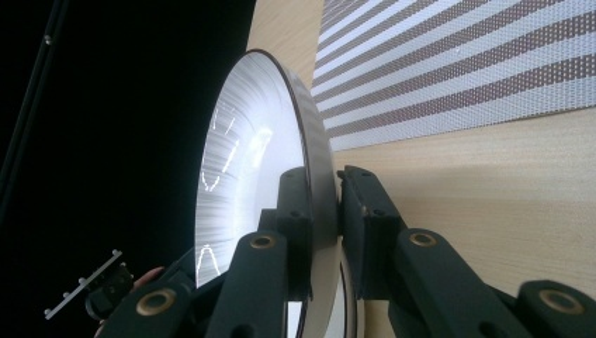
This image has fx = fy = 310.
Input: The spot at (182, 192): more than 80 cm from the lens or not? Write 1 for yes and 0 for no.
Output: 1
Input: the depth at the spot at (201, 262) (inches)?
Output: 9.6 in
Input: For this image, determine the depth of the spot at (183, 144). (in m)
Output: 1.235 m
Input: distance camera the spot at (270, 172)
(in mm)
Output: 209 mm
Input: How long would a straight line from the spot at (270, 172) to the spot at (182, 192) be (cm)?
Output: 110.3 cm
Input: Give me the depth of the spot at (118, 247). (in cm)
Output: 107.5 cm
